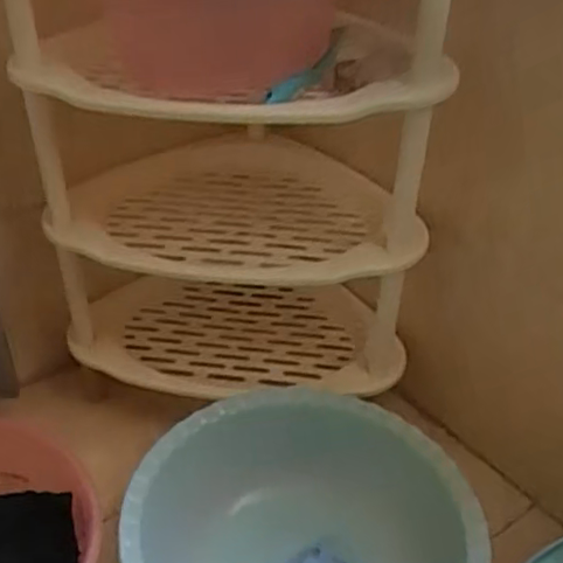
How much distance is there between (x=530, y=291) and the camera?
83.0 centimetres

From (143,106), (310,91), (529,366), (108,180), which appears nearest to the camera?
(143,106)

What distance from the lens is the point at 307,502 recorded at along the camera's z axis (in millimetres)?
866

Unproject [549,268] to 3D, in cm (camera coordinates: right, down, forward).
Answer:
(28.9, -1.3, 80.7)

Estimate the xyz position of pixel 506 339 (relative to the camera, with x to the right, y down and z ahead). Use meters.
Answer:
(0.266, 0.070, 0.877)

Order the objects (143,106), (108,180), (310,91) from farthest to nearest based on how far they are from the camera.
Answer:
(108,180)
(310,91)
(143,106)

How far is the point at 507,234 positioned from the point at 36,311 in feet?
2.022

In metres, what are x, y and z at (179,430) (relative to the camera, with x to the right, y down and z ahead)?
(-0.121, 0.177, 0.834)

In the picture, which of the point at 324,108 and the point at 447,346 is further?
the point at 447,346

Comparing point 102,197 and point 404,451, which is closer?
point 404,451

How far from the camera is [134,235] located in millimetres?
925

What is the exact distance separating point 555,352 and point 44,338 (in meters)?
0.663

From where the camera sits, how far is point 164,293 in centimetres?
108.8

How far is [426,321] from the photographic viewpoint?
94.3cm

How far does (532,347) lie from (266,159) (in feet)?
1.445

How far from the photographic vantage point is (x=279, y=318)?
1090mm

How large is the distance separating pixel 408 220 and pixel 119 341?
445 millimetres

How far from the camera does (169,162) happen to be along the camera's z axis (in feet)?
3.298

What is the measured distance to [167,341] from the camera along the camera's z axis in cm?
104.2

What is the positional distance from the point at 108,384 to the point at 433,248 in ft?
1.601

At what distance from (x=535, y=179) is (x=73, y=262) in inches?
22.99

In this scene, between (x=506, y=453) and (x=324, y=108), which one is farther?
(x=506, y=453)

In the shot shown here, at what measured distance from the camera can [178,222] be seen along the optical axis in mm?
950
